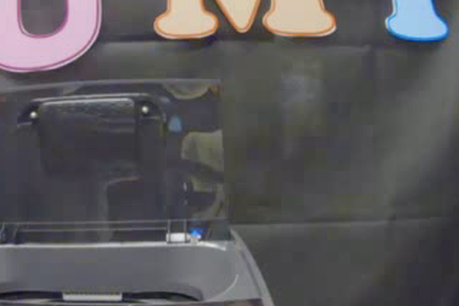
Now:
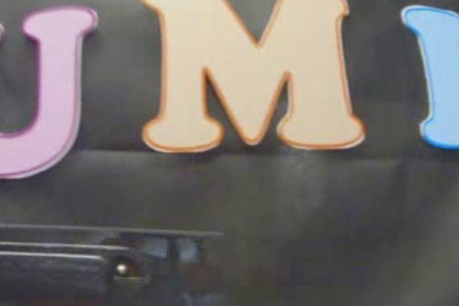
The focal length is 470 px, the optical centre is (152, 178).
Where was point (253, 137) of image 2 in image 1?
[242, 26]
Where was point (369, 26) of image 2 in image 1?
out of view
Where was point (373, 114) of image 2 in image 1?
[343, 11]
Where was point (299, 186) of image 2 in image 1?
[283, 65]
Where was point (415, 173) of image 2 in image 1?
[383, 58]
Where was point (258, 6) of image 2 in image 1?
out of view
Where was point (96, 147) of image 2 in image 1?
[116, 39]
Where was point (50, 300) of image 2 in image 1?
[92, 140]
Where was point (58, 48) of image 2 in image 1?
out of view
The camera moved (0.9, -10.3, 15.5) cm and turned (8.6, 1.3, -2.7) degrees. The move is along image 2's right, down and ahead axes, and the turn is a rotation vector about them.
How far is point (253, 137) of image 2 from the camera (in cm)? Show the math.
Same point in image 1: (242, 26)
Lens distortion: too large to triangulate
Estimated depth ≈ 65.8 cm
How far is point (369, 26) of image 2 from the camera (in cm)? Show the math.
Same point in image 1: out of view, so can't triangulate
Estimated depth ≈ 67.8 cm
